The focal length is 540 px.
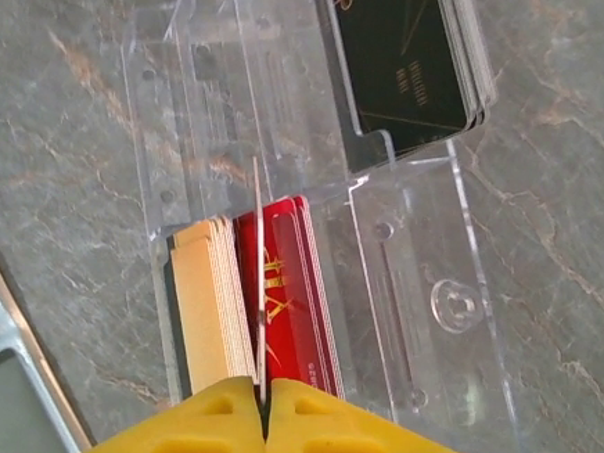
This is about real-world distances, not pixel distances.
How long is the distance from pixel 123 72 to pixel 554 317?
0.842 feet

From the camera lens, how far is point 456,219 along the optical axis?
0.952ft

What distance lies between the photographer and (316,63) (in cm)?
28.4

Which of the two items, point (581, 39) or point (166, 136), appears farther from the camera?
point (581, 39)

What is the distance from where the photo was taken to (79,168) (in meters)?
0.244

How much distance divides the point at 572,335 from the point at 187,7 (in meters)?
0.266

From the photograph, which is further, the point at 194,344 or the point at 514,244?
the point at 514,244

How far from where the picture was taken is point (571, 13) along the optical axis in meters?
0.334

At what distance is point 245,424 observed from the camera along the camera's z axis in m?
0.075

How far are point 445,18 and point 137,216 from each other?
0.516 ft

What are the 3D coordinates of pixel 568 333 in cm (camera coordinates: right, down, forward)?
(14.2, 5.7, 29.9)

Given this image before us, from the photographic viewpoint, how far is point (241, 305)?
20.0 cm

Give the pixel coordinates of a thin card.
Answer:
[258, 263]

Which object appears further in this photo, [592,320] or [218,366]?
[592,320]

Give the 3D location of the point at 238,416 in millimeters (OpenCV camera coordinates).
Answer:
(-9, 27, 77)

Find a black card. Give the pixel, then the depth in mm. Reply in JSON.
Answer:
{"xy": [394, 28], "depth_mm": 183}

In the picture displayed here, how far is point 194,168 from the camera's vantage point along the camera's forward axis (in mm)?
258

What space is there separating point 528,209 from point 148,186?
203mm

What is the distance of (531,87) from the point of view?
1.042ft
